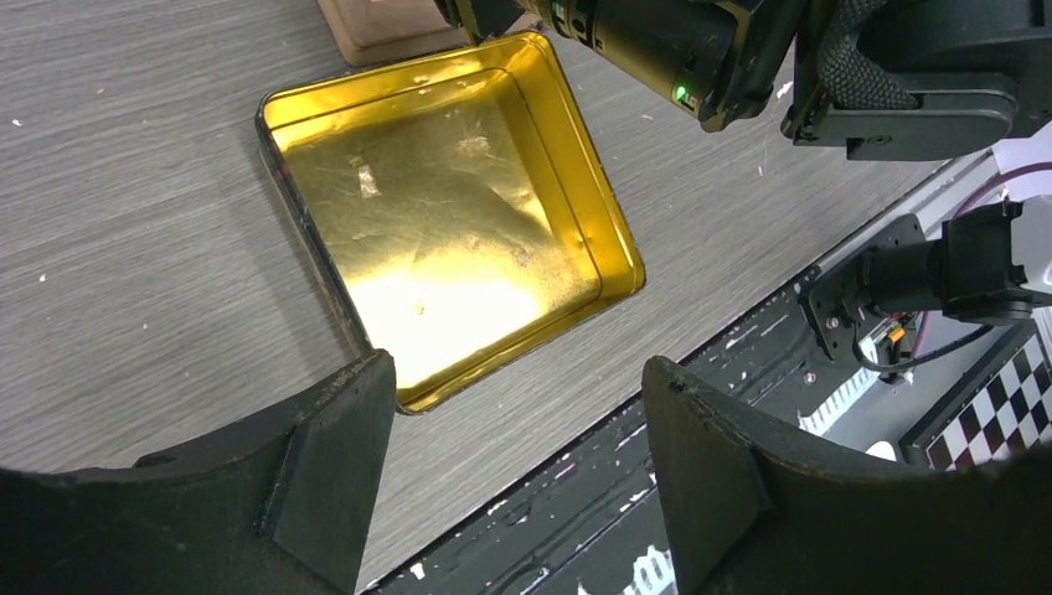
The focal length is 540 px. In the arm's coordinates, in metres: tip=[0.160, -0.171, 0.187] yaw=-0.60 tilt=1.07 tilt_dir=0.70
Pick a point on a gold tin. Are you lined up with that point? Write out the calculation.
Gold tin: at (428, 154)
Where the gripper would land if lowered vertically: (385, 369)
Error right in the picture ≈ 0.020 m
Error up in the picture ≈ 0.131 m
Picture right, in the arm's axes = (cos(yaw), sin(yaw)) = (cos(-0.60), sin(-0.60)) = (0.825, -0.565)
Picture up, in the arm's axes = (-sin(yaw), cos(yaw)) = (0.565, 0.825)
Move = error right × picture right + error up × picture up = 0.020 × (0.825, -0.565) + 0.131 × (0.565, 0.825) = (0.091, 0.097) m
New position = tip + move = (0.160, -0.171) + (0.091, 0.097) = (0.251, -0.074) m
Length of the move = √(0.091² + 0.097²) = 0.133 m
Lined up (within 0.02 m)? 0.133 ≥ 0.02, so no
